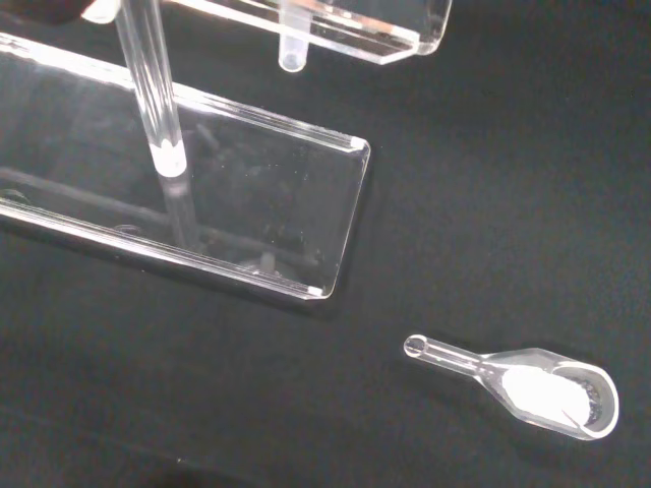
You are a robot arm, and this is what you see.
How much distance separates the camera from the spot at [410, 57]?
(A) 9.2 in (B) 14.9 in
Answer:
B
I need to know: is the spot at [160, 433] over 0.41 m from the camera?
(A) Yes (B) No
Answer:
B
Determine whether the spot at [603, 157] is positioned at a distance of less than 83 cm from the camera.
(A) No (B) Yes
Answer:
B
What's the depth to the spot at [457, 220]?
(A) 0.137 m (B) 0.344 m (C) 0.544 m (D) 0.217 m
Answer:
B
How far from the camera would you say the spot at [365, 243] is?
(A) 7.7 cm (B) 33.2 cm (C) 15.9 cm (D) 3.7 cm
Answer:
B
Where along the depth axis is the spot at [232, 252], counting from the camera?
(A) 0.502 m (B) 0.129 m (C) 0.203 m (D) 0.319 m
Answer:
D
